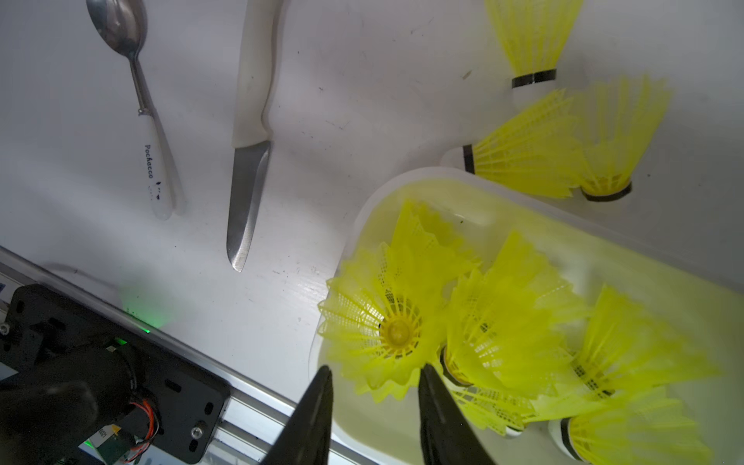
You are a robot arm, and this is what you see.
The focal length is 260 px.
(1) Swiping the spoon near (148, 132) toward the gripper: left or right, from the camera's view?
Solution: Right.
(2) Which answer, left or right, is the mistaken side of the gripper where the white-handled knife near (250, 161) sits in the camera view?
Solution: Right.
